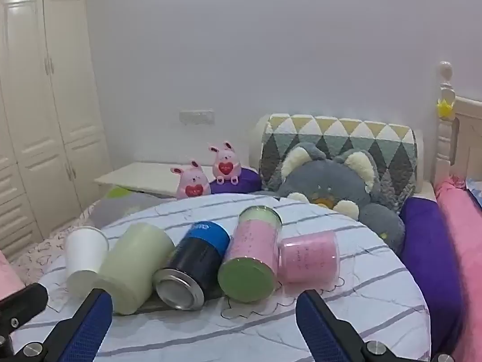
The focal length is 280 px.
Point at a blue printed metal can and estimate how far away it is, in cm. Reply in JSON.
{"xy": [187, 278], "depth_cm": 28.8}
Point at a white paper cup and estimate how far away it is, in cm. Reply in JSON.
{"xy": [85, 244], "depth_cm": 35.5}
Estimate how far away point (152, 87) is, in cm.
159.0
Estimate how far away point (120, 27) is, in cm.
148.9
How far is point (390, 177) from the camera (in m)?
0.839
